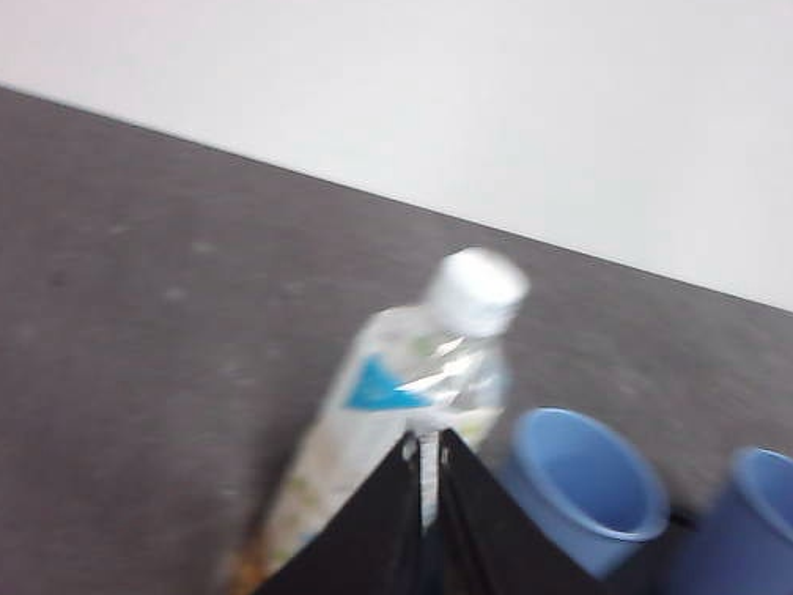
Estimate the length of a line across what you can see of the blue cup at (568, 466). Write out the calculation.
Physical span ≈ 8.2 cm
Opposite edges: (523, 416), (638, 545)
Apparent span = √((638 − 523)² + (545 − 416)²) = 173 px
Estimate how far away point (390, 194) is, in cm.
81.5
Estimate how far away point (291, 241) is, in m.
0.646
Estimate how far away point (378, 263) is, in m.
0.680
